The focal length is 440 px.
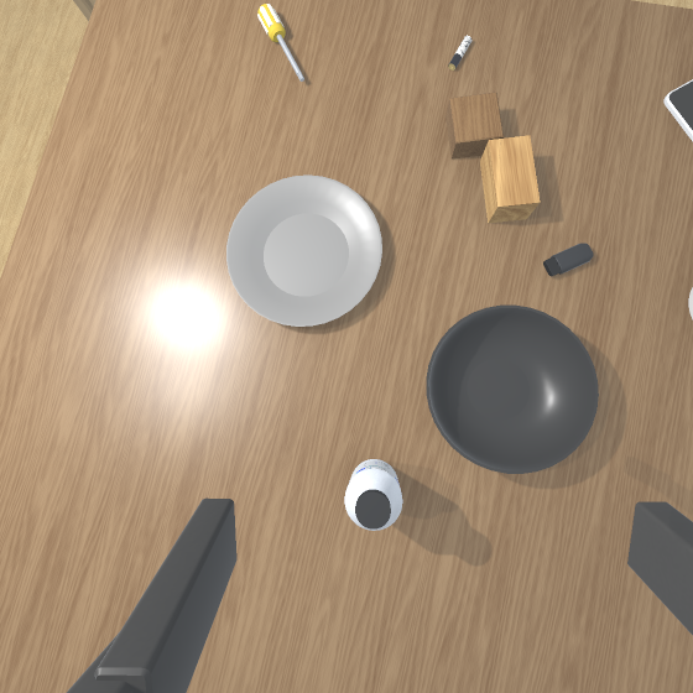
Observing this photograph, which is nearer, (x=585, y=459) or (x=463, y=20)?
(x=585, y=459)

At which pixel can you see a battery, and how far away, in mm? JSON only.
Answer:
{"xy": [459, 52], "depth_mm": 555}

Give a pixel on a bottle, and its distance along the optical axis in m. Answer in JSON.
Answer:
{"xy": [374, 495], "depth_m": 0.373}

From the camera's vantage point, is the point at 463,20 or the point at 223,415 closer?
the point at 223,415

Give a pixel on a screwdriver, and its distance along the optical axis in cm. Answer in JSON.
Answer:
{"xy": [276, 32], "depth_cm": 56.8}

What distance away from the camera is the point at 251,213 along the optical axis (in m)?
0.538

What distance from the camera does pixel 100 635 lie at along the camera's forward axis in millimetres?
502

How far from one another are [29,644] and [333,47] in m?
0.812

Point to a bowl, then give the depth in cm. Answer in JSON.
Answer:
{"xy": [512, 389], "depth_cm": 50.2}

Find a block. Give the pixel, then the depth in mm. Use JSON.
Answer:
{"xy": [509, 180], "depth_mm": 493}

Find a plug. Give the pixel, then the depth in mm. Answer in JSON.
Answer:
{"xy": [568, 259], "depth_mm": 506}

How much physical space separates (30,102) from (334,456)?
1.998 m

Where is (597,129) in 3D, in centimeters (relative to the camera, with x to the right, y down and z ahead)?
(30.5, -26.5, 54.0)

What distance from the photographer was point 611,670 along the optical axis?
18.13 inches

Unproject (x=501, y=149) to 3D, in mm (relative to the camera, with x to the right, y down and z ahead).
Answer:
(175, -222, 498)

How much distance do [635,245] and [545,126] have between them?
18.1cm

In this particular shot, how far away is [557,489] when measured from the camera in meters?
0.488

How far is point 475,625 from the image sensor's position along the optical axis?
47.5 cm

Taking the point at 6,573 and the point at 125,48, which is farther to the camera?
the point at 125,48

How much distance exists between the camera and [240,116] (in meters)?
0.576

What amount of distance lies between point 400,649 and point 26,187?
6.390ft

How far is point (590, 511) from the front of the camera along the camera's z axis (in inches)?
18.99

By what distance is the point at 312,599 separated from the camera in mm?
491
